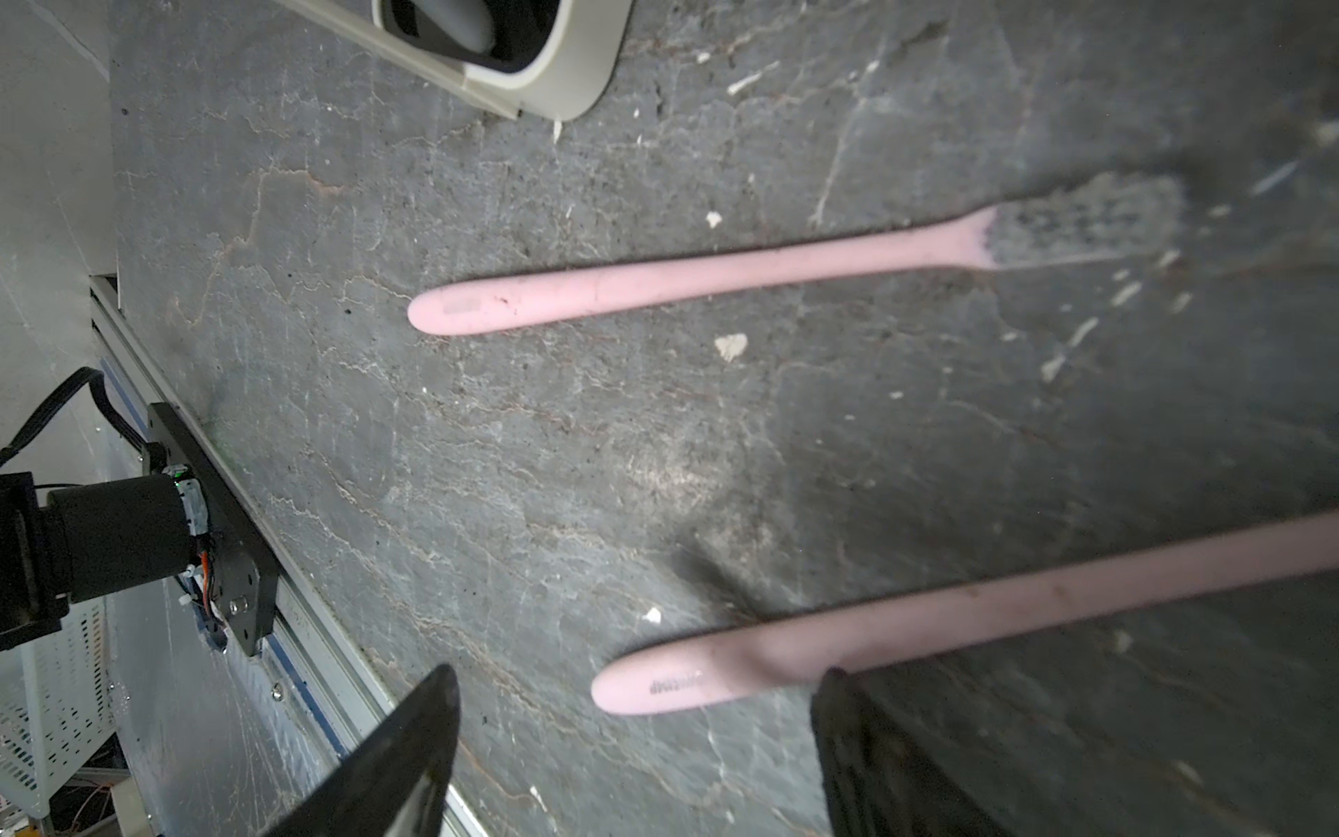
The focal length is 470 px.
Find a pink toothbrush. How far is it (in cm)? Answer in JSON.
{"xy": [708, 669], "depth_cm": 11.9}
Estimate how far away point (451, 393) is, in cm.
16.7
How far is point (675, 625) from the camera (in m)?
0.13
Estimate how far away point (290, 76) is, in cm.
20.4
